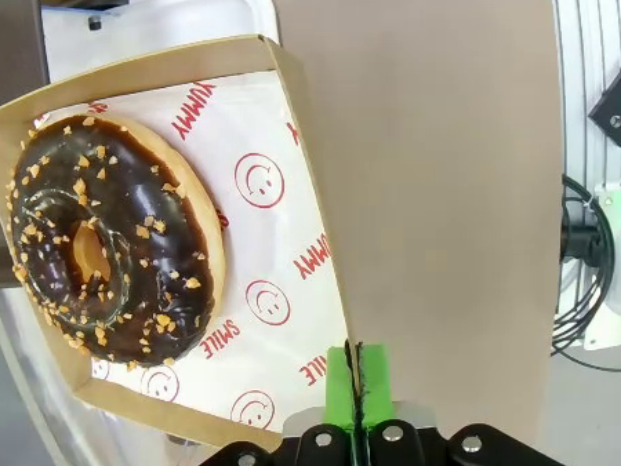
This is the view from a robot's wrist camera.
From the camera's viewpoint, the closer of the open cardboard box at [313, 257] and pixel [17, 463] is the open cardboard box at [313, 257].
